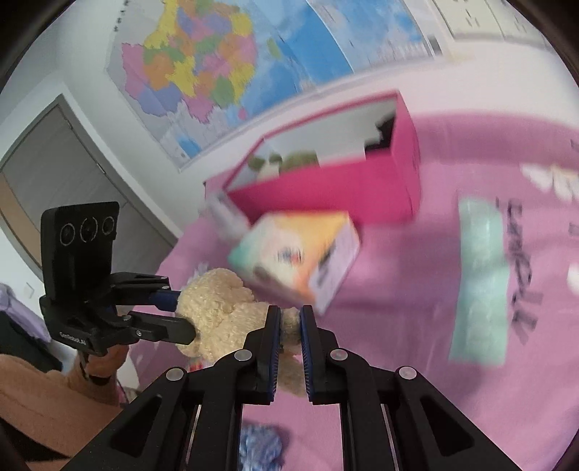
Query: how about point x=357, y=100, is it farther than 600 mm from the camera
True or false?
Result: False
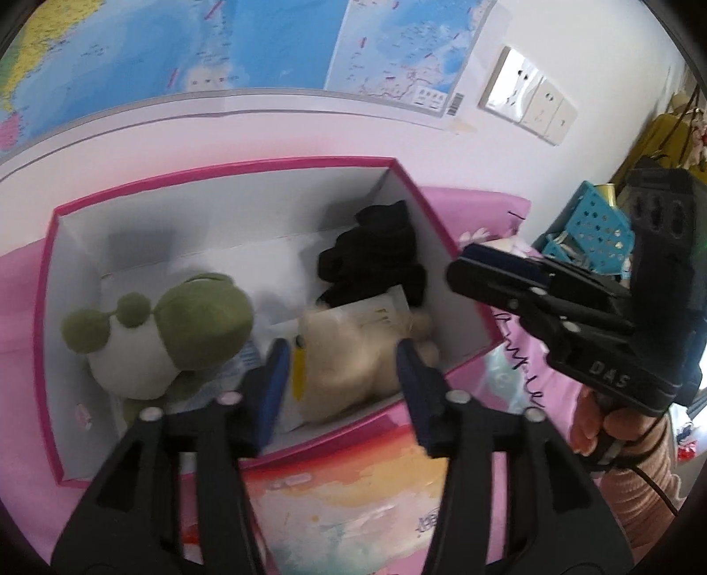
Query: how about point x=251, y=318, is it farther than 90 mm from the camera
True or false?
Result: True
